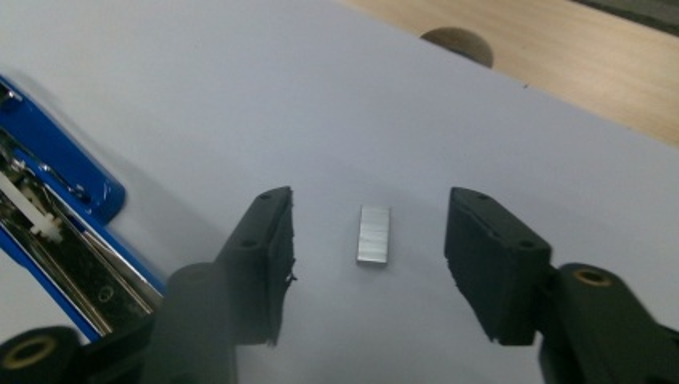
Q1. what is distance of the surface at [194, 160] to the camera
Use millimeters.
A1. 170 millimeters.

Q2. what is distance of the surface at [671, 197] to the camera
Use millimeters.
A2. 147 millimeters.

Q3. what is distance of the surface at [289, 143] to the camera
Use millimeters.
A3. 171 millimeters.

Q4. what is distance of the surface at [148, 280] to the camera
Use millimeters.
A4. 112 millimeters.

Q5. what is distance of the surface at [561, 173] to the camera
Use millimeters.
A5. 155 millimeters.

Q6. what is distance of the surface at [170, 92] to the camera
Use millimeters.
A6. 189 millimeters.

